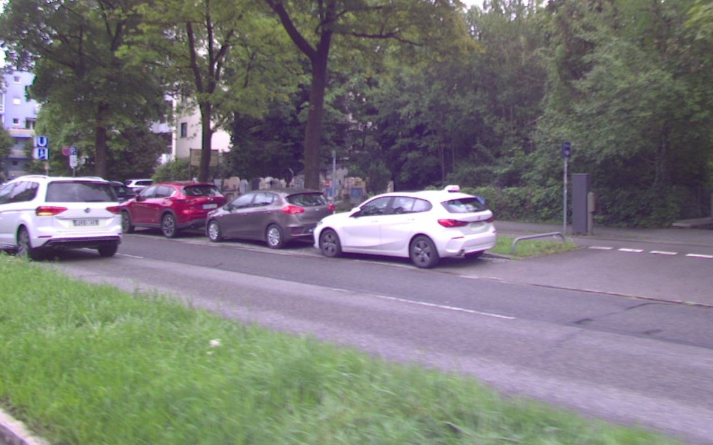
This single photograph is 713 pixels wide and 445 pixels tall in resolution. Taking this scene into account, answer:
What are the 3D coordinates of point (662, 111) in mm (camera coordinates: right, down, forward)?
(7737, -2710, 15391)

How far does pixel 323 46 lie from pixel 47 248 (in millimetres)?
10262

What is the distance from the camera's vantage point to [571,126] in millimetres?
20284

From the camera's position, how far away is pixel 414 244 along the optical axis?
12386mm

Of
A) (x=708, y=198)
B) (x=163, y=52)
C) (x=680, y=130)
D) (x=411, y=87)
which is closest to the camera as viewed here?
(x=680, y=130)

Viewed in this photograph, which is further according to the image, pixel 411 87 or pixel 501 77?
pixel 411 87

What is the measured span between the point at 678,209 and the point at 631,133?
3597mm

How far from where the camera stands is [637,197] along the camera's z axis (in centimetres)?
1889

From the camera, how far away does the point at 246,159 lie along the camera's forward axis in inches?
1538

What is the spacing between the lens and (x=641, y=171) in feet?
65.9

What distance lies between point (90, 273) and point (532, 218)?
578 inches

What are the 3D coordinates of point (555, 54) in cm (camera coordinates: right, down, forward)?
(811, -663, 2482)

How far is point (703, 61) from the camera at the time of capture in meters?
16.7

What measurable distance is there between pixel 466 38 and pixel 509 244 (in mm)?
8944

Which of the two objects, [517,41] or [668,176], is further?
[517,41]

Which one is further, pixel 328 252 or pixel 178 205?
pixel 178 205

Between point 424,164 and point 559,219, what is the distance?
15.2 m

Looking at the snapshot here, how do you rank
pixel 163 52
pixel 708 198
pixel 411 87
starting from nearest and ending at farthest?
1. pixel 708 198
2. pixel 163 52
3. pixel 411 87

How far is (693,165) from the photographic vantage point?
21.6 meters

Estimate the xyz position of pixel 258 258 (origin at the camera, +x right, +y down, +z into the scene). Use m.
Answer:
(-2.10, 0.74, 13.89)

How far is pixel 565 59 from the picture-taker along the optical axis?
2344 cm

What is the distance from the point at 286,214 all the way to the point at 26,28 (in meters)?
17.6

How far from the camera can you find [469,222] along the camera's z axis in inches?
470
